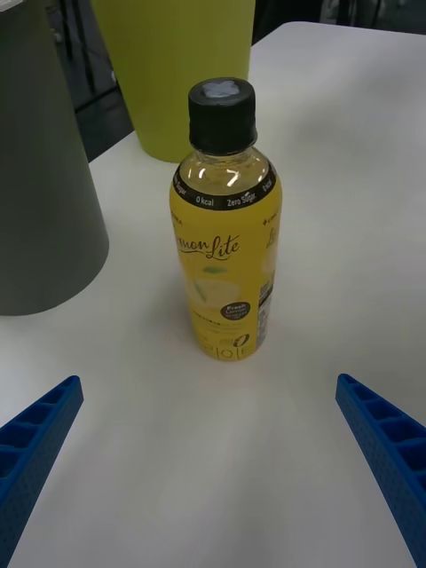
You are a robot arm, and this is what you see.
- grip width for the dark cap at (221, 115): 28 mm
- estimated depth of the bottle at (225, 208): 170 mm
- the bottle at (225, 208) breadth: 58 mm
- distance camera to the dark cap at (221, 115): 147 mm
